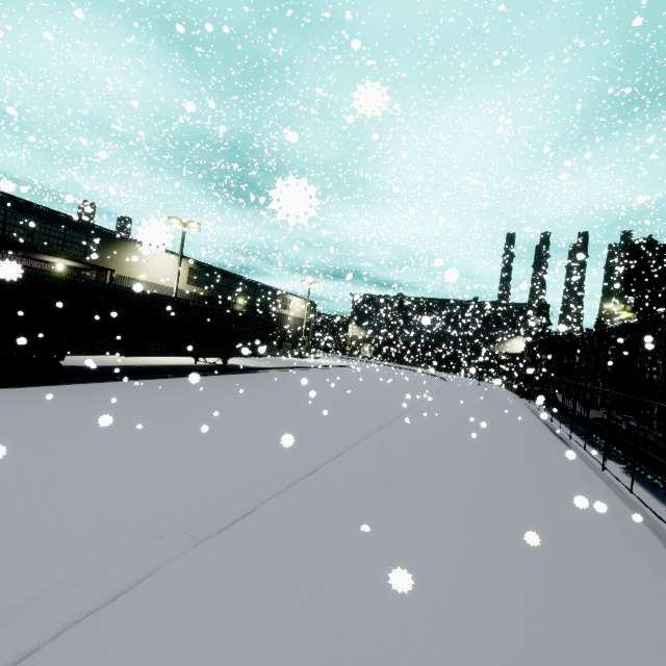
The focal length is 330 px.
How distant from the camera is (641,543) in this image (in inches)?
230

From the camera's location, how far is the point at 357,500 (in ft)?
17.6

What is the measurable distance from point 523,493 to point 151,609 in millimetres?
6531

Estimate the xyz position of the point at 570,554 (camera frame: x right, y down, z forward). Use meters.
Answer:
(3.27, 3.04, 4.58)

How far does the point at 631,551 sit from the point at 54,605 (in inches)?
278

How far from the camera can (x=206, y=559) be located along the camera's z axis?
11.6 feet

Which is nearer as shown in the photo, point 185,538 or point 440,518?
point 185,538

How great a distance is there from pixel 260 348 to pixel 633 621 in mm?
5012

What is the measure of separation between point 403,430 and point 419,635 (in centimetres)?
775

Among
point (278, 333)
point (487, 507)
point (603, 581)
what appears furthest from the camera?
point (278, 333)

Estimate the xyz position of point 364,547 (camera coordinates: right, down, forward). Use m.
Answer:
(0.39, 2.64, 4.10)

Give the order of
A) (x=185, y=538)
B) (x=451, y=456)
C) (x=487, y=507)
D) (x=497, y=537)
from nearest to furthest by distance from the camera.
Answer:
(x=185, y=538)
(x=497, y=537)
(x=487, y=507)
(x=451, y=456)

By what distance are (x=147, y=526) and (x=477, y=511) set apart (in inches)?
196

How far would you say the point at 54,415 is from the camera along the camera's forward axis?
27.7 feet

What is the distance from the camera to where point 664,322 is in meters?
8.08

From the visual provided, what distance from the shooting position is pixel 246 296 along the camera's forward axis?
34562 mm

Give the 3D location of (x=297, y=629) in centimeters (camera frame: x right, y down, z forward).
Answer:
(-31, 254, 285)

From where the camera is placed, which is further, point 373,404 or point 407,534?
point 373,404

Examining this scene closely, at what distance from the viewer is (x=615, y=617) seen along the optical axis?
11.4 ft

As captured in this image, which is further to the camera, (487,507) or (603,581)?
(487,507)

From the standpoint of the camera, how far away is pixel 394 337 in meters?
79.0

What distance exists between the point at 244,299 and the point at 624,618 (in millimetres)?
33664

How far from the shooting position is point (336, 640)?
2789 millimetres
